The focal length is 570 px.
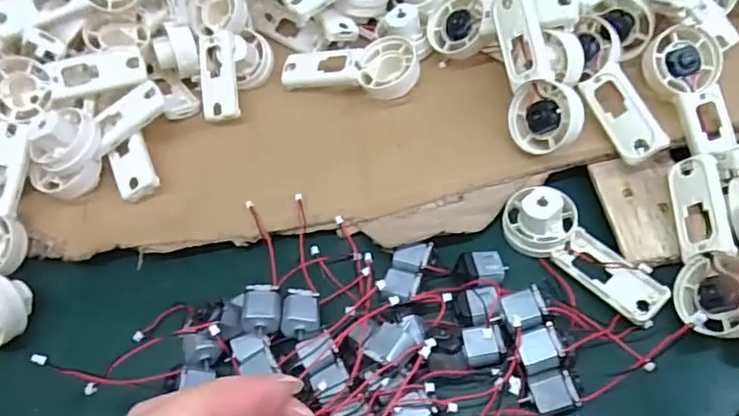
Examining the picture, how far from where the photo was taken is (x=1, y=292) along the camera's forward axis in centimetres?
30.7

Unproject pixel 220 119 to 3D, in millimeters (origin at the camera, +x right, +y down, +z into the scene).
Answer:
(-97, -58, 368)

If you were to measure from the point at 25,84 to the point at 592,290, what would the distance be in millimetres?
359

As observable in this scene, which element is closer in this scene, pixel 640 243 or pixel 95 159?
pixel 640 243

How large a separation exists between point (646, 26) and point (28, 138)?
370 mm

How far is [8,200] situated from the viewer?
0.332 meters

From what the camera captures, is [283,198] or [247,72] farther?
[247,72]

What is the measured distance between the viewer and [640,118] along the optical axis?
308 millimetres

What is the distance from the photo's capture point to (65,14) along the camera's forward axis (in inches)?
14.01

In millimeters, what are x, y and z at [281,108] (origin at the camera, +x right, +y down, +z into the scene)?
(-59, -66, 377)

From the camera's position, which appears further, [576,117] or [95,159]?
[95,159]

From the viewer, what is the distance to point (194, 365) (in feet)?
0.948

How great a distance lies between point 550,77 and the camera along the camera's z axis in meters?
0.309

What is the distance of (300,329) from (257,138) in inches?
5.44

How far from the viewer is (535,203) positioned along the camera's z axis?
1.006 ft

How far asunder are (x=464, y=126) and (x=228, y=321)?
180mm

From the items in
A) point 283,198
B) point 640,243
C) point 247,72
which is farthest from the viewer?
point 247,72

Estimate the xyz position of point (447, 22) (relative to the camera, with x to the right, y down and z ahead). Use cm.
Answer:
(5.0, -11.9, 36.1)

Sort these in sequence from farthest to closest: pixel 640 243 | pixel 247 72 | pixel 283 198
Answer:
pixel 247 72, pixel 283 198, pixel 640 243

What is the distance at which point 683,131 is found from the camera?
322 mm

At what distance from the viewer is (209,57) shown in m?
0.378

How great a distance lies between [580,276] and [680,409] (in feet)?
0.251

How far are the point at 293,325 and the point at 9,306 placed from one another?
0.521 feet
